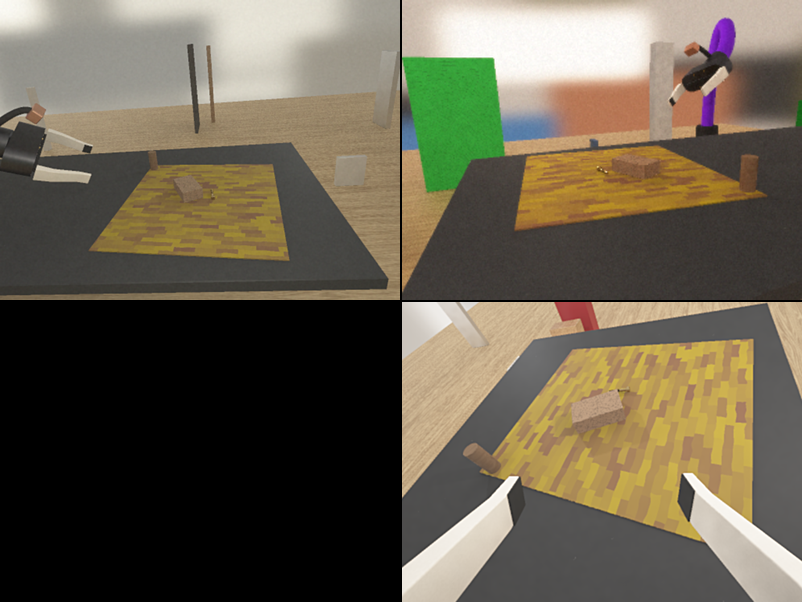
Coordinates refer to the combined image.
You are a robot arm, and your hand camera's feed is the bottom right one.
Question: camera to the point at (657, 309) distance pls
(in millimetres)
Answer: approximately 2065 millimeters

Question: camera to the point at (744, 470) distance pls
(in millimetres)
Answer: approximately 276 millimeters

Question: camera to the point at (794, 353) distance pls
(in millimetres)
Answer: approximately 1234 millimeters

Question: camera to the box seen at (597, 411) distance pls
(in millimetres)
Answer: approximately 374 millimeters

